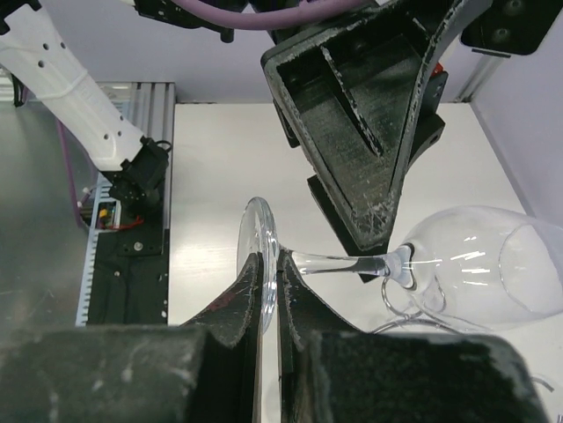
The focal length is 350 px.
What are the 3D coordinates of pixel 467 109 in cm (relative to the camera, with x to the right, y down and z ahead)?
(45.5, -25.6, 83.5)

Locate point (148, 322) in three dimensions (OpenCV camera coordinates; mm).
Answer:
(-198, 161, 510)

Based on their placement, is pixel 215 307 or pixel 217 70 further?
pixel 217 70

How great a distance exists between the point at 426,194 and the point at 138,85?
65.1cm

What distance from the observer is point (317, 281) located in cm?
57.6

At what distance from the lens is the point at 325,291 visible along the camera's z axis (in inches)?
22.40

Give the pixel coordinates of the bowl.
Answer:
(493, 265)

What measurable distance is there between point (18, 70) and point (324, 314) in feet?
1.45

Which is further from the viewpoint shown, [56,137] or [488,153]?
[488,153]

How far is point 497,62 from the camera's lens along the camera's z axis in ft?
2.57

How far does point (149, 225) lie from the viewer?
22.85 inches

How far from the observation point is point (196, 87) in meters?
0.78

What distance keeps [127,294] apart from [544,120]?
2.763 ft

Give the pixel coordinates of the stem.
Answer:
[334,261]

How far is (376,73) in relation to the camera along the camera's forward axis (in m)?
0.14

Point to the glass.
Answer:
[400, 263]

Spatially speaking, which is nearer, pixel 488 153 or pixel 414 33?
pixel 414 33

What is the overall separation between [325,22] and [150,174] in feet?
1.38

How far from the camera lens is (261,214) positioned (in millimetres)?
155

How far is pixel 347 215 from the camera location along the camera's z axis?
131mm

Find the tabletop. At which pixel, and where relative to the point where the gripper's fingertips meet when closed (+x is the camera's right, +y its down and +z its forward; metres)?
(221,176), offset (-0.110, -0.092, 0.505)
